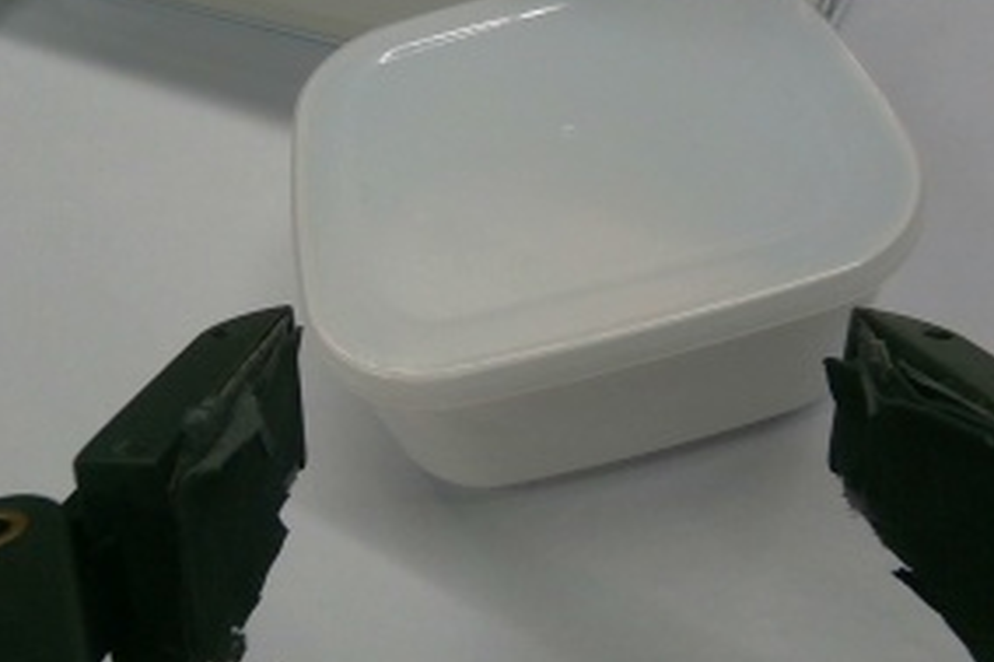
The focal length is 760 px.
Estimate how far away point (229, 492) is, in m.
0.07
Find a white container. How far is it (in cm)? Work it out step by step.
Location: (610, 180)
Edge pixels: (301, 293), (905, 138)
Apparent size = sqrt((905 - 301)^2 + (293 - 138)^2) = 624 px
True size ≈ 12.1 cm
Depth = focal length * true size / apparent size = 760 * 12.1 / 624 = 14.7 cm
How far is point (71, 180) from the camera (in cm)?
29.4
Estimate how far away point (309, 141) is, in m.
0.18
